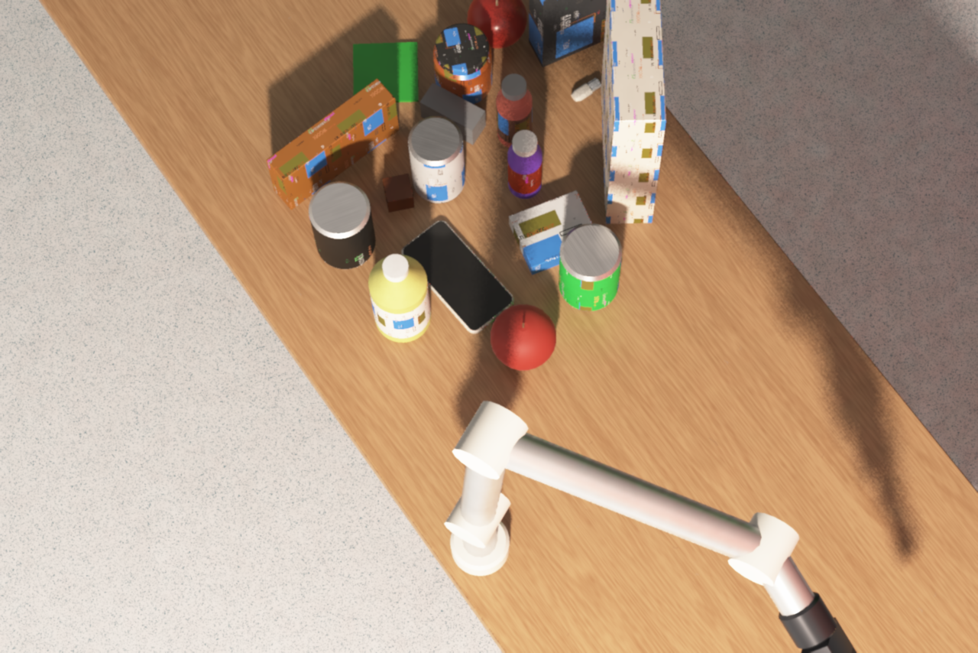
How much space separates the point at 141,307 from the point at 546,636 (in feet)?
3.649

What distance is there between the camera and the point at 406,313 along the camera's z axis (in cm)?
260.4

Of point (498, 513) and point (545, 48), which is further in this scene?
point (545, 48)

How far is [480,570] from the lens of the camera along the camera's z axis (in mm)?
2565

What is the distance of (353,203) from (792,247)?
1.017 meters

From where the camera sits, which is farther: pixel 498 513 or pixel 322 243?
pixel 322 243

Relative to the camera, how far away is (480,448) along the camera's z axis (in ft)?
6.982

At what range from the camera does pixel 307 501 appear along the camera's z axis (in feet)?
10.847

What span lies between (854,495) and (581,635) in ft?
1.205

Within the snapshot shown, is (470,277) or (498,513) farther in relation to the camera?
(470,277)

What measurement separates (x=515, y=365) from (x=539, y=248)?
0.529ft

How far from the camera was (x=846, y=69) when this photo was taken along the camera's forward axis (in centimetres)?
353.6

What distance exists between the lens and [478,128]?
2.766 m

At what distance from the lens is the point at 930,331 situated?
3382 mm

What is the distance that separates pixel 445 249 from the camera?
8.948 ft

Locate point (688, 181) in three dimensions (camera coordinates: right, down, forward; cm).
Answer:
(24.9, -18.1, 276.2)

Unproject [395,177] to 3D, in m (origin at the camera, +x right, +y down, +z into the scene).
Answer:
(-0.116, -0.185, 2.735)

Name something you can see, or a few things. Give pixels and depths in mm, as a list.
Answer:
- box [632, 108]: 2469 mm
- bottle [525, 165]: 2668 mm
